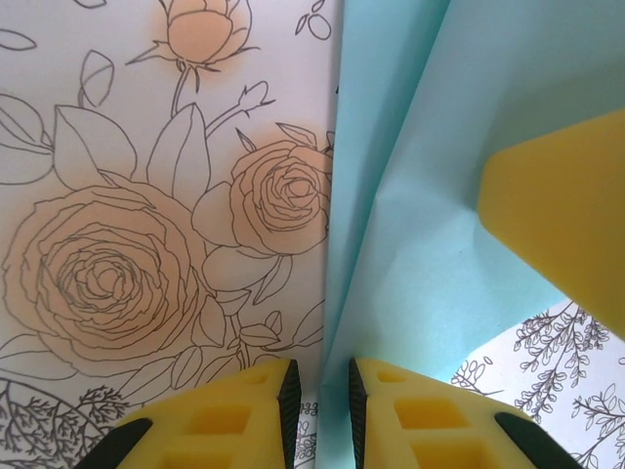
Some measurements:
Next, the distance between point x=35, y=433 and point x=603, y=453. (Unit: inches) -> 6.6
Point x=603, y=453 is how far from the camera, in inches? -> 5.1
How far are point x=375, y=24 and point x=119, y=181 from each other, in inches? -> 2.6
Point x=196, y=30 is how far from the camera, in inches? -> 3.0
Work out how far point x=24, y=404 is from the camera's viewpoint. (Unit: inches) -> 3.1
